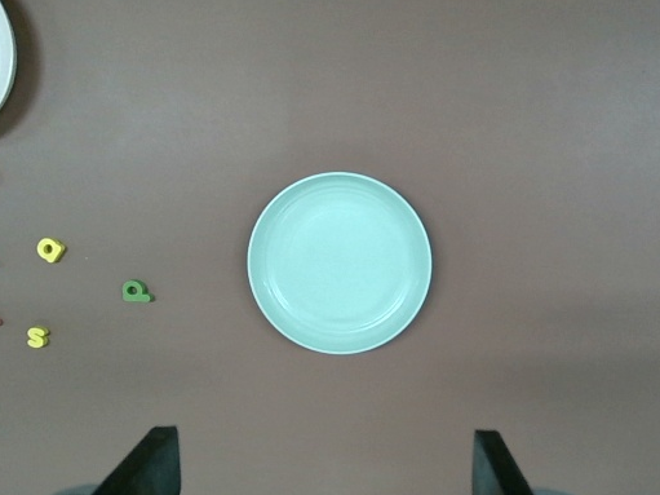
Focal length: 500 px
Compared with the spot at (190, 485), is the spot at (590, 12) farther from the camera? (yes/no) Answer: no
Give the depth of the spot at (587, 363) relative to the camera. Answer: 54.3 cm
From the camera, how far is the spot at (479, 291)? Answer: 54.7 cm
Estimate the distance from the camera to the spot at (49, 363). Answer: 61.6 cm
